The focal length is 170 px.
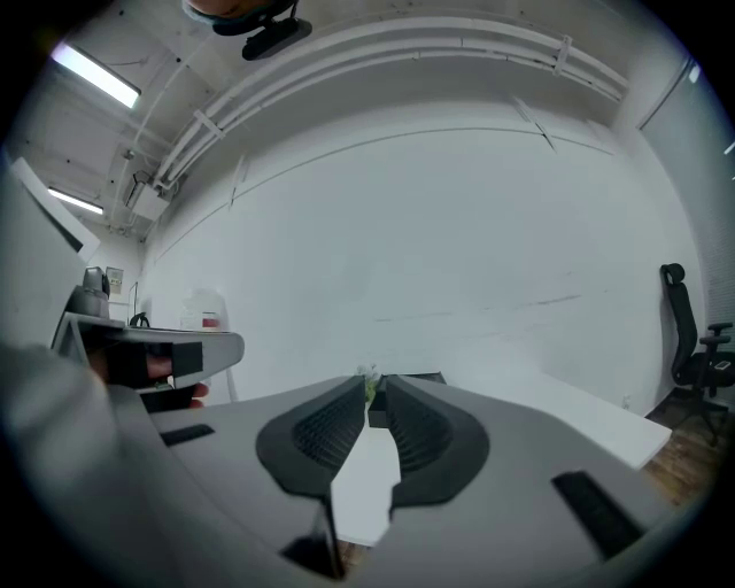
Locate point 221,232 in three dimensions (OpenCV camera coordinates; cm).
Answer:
(-123.5, -50.2, 114.4)

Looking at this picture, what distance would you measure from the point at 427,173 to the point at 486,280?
584mm

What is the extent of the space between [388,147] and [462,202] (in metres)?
0.54

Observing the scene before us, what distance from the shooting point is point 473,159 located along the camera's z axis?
689mm

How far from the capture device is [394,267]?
2.401 ft

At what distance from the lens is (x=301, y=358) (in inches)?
31.48

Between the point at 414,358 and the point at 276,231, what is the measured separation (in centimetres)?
102.2

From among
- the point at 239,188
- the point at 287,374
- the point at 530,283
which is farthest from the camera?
the point at 239,188

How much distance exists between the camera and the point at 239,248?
1035 mm

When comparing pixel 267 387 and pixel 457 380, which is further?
pixel 267 387

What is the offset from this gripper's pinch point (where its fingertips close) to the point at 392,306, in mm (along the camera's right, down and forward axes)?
(100, 2, 608)

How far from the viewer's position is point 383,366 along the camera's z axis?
69.3cm

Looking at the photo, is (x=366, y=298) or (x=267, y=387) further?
(x=267, y=387)

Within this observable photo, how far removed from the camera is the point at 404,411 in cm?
8.3

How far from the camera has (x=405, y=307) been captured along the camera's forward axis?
0.70 m

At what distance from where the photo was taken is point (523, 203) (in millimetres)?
603

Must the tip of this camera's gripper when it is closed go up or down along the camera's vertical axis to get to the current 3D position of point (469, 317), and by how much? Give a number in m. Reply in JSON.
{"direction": "down", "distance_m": 0.044}

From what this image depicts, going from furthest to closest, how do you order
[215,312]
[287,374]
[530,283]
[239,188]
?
1. [239,188]
2. [215,312]
3. [287,374]
4. [530,283]

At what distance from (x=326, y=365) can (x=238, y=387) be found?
746mm

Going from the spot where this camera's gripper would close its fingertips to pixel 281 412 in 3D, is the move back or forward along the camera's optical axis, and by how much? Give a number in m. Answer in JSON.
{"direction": "back", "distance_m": 0.048}

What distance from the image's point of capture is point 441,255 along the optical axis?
0.68 metres

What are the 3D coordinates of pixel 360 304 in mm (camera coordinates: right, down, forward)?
(-42, 52, 752)

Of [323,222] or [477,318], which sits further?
[323,222]

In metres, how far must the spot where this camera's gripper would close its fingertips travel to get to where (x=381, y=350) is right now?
0.63

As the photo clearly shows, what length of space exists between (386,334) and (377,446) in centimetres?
52.1

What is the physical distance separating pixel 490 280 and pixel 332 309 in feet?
2.27

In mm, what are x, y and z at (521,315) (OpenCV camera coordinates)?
(613, 90, 566)
